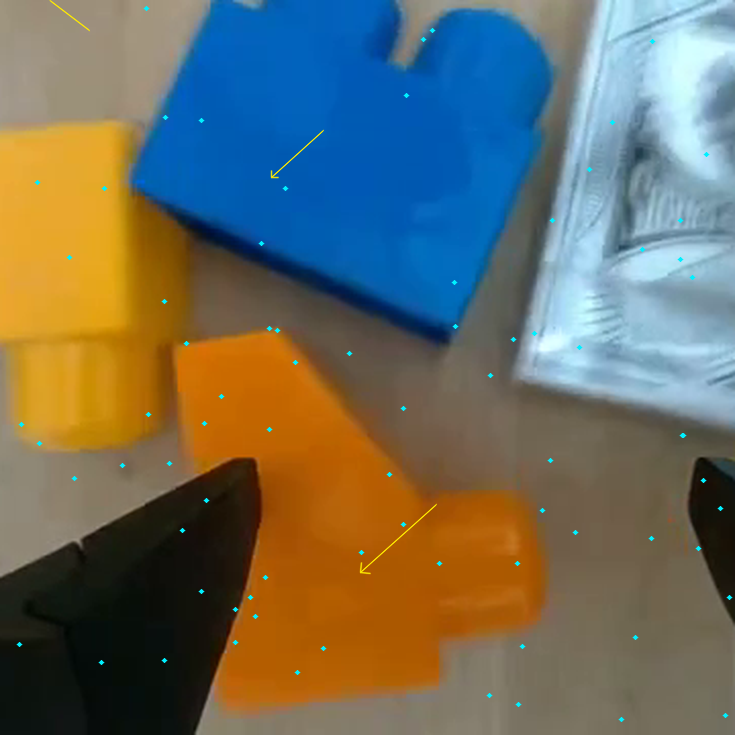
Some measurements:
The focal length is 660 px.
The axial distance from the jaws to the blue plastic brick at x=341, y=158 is 24 mm.
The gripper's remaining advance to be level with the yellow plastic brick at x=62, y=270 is 19 mm.
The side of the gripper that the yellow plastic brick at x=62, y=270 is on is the left.
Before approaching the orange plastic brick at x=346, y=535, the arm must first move 21 mm left and 8 mm down.
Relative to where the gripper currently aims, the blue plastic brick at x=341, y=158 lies 22 mm left and 50 mm up.
